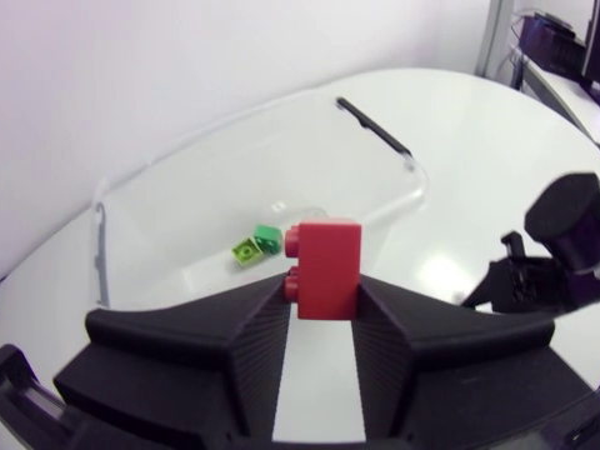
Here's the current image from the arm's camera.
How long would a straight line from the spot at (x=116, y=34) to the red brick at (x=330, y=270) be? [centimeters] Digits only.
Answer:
50.8
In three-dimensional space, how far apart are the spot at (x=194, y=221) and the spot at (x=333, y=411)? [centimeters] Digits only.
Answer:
27.6
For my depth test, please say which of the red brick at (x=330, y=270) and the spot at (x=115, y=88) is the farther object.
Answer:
spot at (x=115, y=88)
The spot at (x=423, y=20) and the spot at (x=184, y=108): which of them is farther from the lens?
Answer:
spot at (x=423, y=20)
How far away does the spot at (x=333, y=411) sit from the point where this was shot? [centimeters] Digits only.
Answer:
25.9
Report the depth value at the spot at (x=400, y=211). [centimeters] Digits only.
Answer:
19.3
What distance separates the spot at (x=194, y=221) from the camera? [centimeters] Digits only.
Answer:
33.7
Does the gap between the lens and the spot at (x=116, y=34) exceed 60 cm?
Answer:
No
